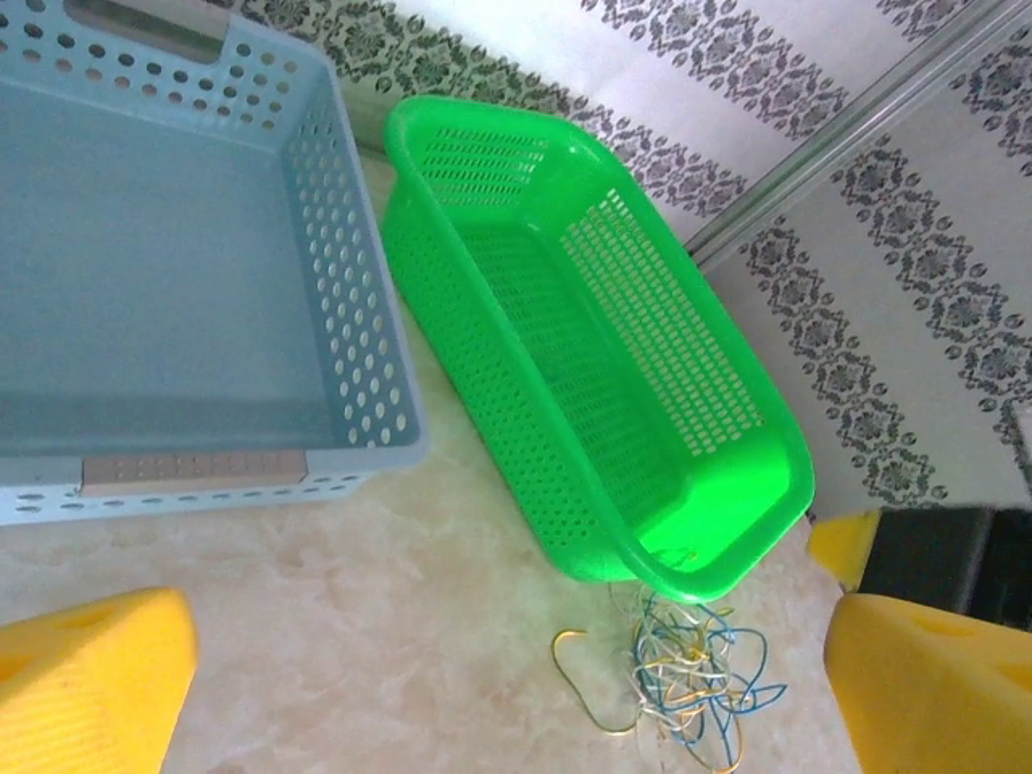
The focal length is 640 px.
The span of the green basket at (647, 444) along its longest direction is 371 mm.
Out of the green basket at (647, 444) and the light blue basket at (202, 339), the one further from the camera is the green basket.
